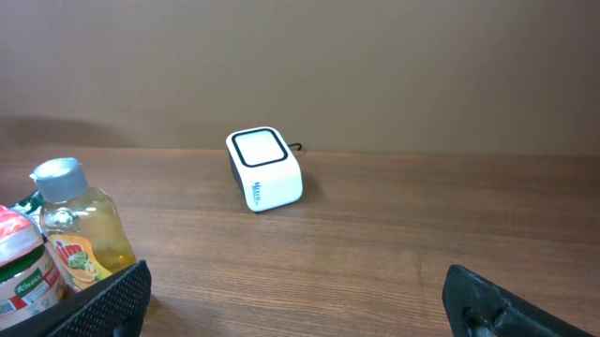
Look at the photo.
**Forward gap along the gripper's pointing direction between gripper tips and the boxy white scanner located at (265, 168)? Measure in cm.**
roughly 32.9 centimeters

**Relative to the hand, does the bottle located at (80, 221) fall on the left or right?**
left

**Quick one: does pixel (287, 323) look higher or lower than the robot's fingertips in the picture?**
lower

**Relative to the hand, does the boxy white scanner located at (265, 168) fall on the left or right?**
left

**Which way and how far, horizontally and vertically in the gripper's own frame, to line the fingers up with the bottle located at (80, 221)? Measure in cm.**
17.5 centimeters to the left and 6.9 centimeters down

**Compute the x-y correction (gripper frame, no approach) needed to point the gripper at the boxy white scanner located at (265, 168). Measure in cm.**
4.7 centimeters to the left and 11.2 centimeters down

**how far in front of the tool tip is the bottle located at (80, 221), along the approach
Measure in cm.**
roughly 13.0 centimeters

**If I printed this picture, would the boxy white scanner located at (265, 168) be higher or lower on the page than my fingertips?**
higher

